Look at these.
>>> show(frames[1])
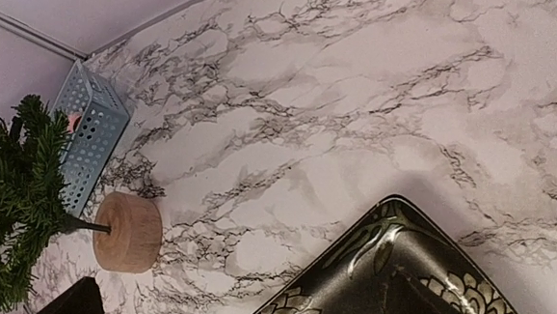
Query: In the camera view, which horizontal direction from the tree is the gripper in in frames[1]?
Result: right
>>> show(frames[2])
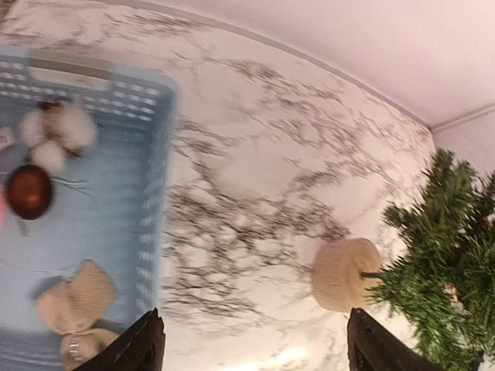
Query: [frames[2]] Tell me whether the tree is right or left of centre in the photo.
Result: right
